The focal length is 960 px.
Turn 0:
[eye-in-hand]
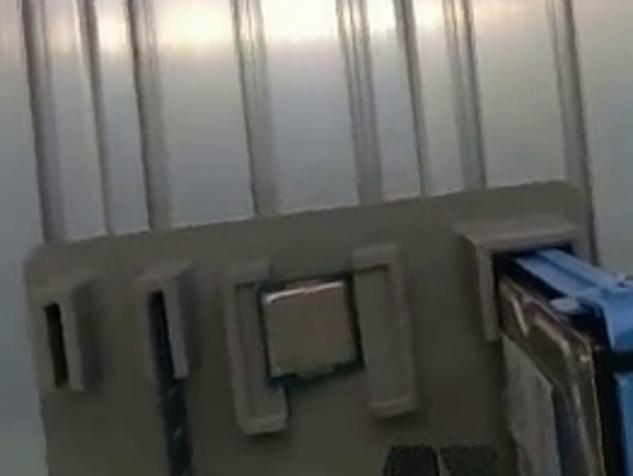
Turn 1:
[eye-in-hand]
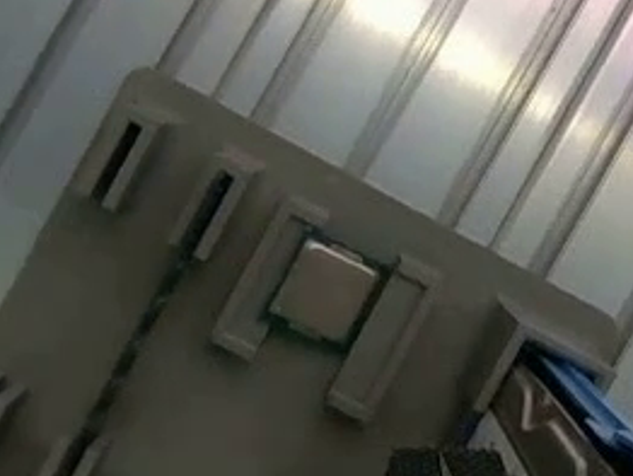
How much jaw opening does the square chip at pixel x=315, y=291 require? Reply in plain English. 3.1 centimetres, roughly.
